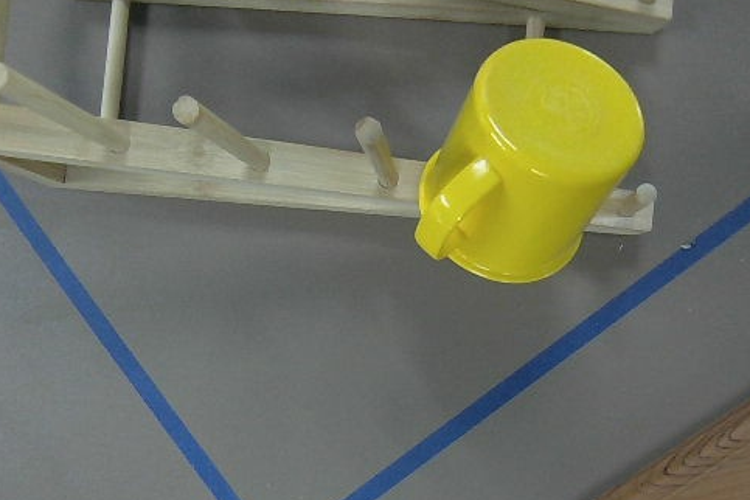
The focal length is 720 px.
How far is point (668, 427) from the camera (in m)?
0.36
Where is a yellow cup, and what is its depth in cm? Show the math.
Location: (547, 135)
Edge pixels: (471, 270), (591, 55)
Size in the image = sqrt((591 - 471)^2 + (270 - 55)^2) = 246 px
Physical size ≈ 9.3 cm
Distance from the camera = focal length * physical size / size in the image = 720 * 9.3 / 246 = 27.2 cm
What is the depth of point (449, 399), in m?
0.37
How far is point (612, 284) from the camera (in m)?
0.36
